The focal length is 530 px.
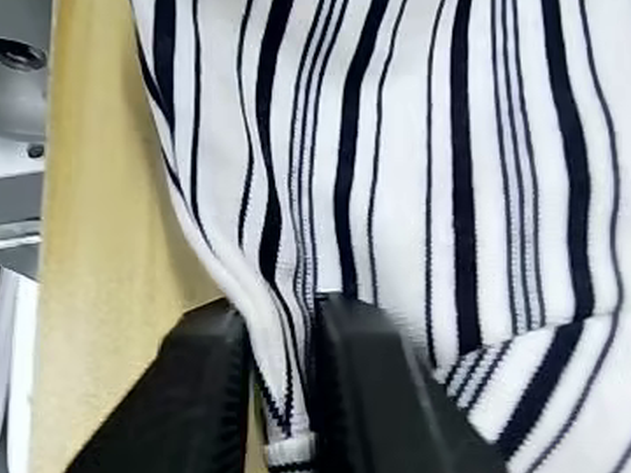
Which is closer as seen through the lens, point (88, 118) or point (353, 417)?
point (353, 417)

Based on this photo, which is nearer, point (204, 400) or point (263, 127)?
point (204, 400)

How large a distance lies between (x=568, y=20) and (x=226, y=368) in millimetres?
95

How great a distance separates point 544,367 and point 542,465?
1.5 cm

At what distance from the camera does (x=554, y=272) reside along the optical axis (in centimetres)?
9.5

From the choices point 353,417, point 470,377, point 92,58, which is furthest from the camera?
point 92,58

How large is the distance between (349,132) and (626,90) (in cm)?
5.2

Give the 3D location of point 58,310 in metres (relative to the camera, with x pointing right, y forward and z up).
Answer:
(-0.054, 0.109, -0.016)

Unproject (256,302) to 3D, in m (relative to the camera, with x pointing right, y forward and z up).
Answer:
(-0.010, 0.089, -0.011)

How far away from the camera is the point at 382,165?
0.105 meters

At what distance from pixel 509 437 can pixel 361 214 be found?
46 millimetres

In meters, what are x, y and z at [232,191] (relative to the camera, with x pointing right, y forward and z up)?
(-0.016, 0.104, 0.009)

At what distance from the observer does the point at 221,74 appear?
4.34 inches

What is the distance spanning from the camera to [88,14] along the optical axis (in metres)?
0.120

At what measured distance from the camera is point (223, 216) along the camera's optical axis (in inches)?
4.03

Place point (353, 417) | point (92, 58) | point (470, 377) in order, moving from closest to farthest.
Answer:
point (353, 417) < point (470, 377) < point (92, 58)

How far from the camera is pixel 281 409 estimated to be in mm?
84

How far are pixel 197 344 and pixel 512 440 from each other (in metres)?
0.052

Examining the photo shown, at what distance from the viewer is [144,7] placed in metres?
0.111

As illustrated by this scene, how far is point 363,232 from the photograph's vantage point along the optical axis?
101 mm

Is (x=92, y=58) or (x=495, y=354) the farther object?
(x=92, y=58)

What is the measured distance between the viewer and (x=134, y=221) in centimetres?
11.1

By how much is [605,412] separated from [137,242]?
91mm
